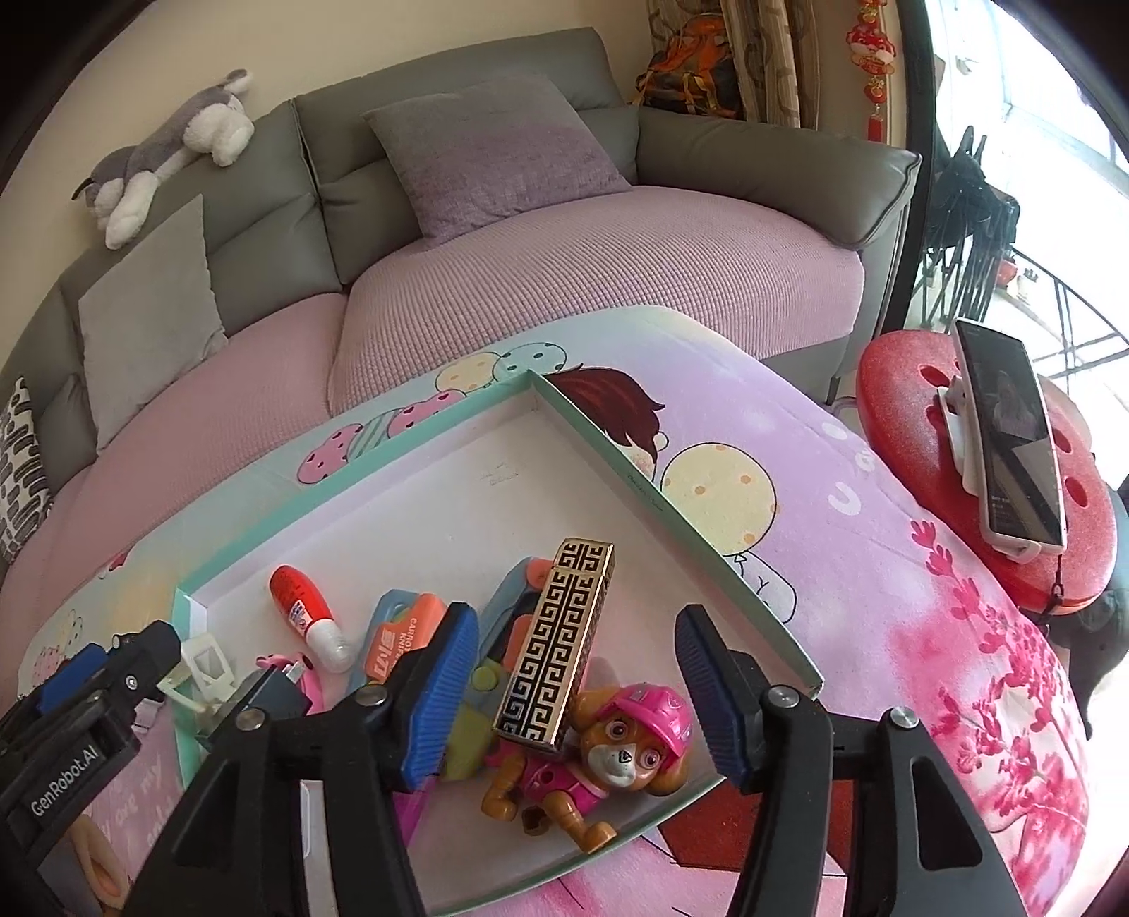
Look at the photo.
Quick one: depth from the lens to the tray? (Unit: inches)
~9.6 inches
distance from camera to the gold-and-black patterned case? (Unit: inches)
~4.9 inches
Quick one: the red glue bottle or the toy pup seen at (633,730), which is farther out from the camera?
The red glue bottle
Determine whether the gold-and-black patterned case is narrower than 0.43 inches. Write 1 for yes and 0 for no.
0
